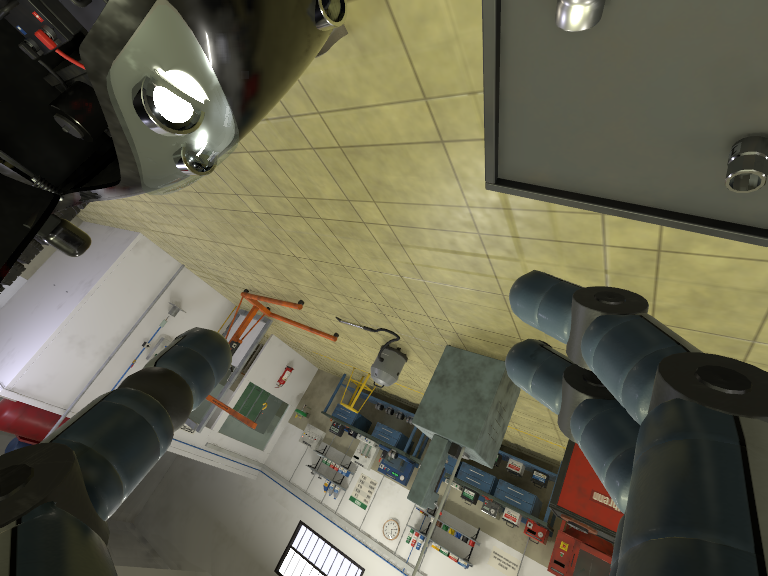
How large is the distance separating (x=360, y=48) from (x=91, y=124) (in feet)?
3.06

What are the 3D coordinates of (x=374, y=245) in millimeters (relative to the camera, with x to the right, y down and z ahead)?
(-66, -296, 2834)

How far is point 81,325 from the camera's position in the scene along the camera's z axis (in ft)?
18.43

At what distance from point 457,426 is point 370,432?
16.486 ft

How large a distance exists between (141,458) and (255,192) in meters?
3.14

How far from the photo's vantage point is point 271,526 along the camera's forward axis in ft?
25.56

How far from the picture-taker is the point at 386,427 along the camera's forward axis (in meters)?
7.18

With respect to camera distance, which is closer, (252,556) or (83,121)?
(83,121)

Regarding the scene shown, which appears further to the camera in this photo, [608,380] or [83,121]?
[83,121]

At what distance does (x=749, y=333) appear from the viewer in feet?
6.03

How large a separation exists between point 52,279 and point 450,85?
7.46 m

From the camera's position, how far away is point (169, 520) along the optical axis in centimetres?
889.2

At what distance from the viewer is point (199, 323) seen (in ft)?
22.90

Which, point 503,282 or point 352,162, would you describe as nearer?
point 352,162

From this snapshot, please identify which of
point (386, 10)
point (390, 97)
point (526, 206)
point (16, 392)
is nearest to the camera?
point (386, 10)

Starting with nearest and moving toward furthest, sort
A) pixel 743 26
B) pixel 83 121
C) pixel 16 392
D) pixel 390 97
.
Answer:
pixel 743 26
pixel 83 121
pixel 390 97
pixel 16 392

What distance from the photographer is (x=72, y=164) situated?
1366 millimetres

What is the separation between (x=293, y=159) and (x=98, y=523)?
8.162 ft

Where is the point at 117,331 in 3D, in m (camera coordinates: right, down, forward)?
(-3.917, 0.639, 5.988)

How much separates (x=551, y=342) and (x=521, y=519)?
4600 millimetres

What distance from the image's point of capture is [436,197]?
81.19 inches

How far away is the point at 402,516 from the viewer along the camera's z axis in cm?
687.7

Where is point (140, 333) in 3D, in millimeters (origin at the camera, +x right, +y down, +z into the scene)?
(-3733, 698, 6247)
